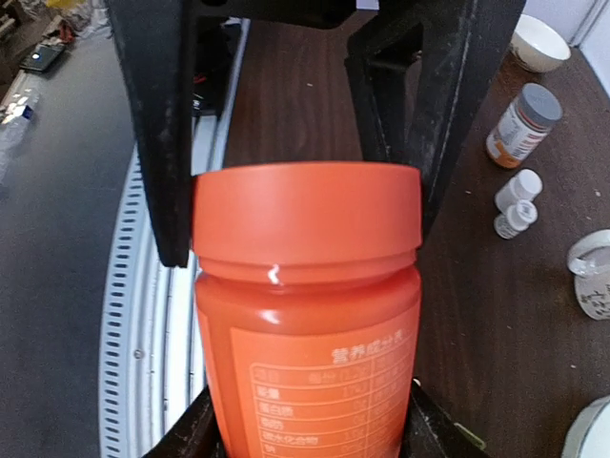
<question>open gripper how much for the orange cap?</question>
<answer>About 19 mm, judging by the image.</answer>
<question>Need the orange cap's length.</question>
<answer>Somewhere around 45 mm.</answer>
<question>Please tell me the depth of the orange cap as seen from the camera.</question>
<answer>About 51 mm from the camera.</answer>
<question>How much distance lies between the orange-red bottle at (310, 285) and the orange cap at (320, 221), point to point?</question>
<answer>Around 11 mm, point to point.</answer>
